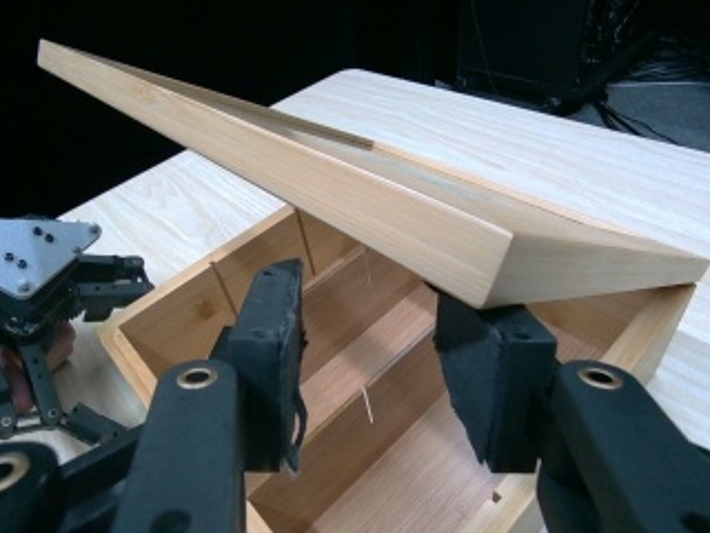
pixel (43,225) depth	25 cm
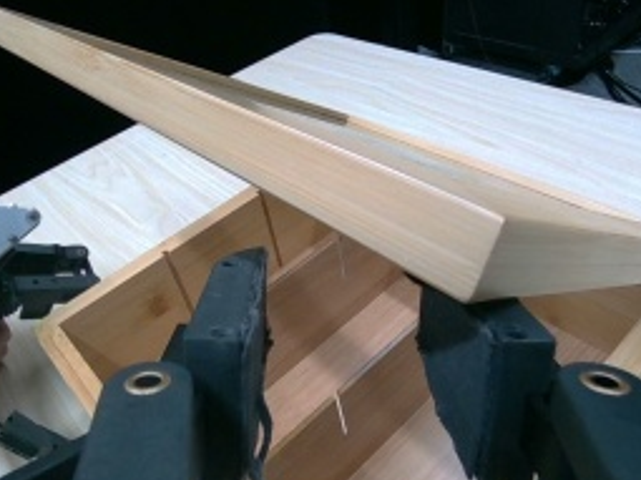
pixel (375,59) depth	64 cm
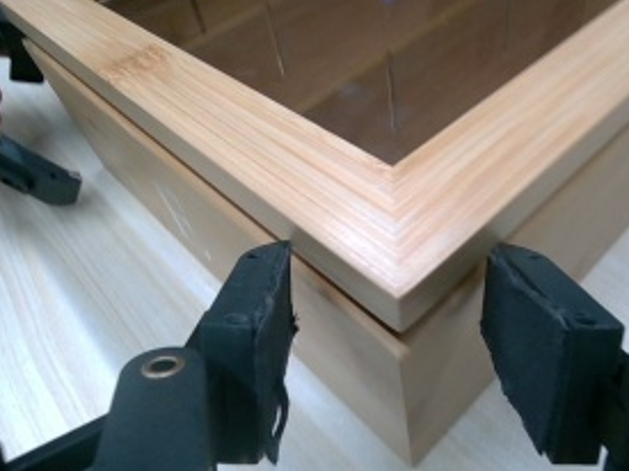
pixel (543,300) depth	7 cm
